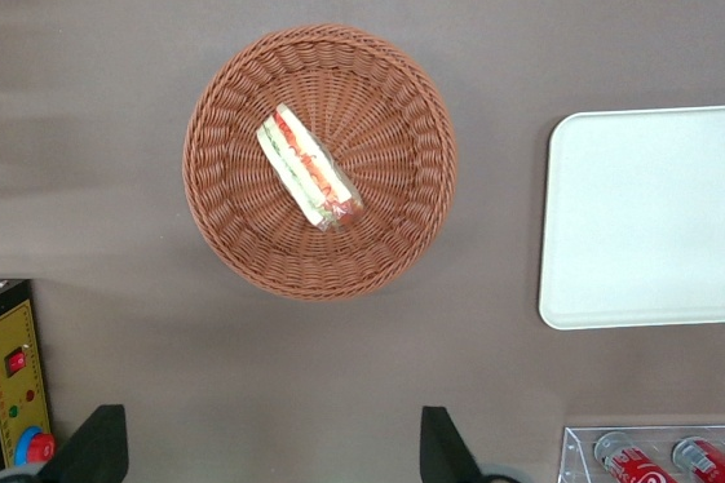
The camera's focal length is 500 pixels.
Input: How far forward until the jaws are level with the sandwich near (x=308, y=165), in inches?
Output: Approx. 13.7 in.
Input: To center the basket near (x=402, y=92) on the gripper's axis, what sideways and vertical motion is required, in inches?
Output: Move 4.2 in right and 6.3 in up.
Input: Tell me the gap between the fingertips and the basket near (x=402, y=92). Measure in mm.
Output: The basket near (x=402, y=92) is 446 mm away.
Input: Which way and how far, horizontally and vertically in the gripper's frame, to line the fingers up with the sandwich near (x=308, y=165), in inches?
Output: Go 0.3 in right and 3.2 in up.
